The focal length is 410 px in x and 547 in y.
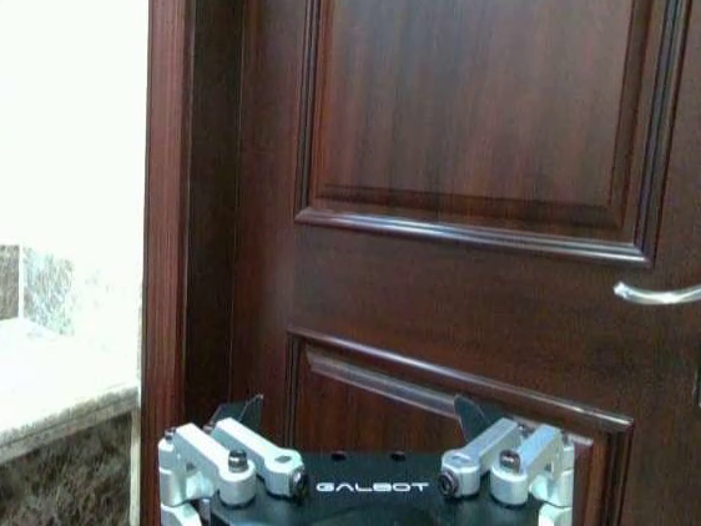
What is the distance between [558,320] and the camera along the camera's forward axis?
46.2cm

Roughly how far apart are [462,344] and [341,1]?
0.388 m

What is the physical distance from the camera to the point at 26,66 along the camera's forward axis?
0.764 m

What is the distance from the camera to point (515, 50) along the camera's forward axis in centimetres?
47.7

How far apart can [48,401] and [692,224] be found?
75.9cm

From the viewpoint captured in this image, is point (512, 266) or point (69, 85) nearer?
point (512, 266)

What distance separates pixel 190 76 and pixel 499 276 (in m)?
0.458

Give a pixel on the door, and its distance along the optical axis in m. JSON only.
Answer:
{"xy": [472, 156], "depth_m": 0.502}

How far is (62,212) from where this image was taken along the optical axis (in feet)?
2.361

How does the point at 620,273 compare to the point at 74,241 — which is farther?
the point at 74,241

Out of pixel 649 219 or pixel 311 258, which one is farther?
pixel 311 258

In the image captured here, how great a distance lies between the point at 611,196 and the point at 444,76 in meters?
0.214

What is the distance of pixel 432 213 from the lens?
1.723ft

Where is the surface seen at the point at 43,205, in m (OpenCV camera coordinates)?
(-0.581, -0.082, 0.745)

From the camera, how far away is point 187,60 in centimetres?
56.0

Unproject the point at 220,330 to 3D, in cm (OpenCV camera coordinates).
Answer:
(-21.2, 8.2, 64.8)

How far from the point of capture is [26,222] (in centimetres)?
76.4

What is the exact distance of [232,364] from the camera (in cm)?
67.3
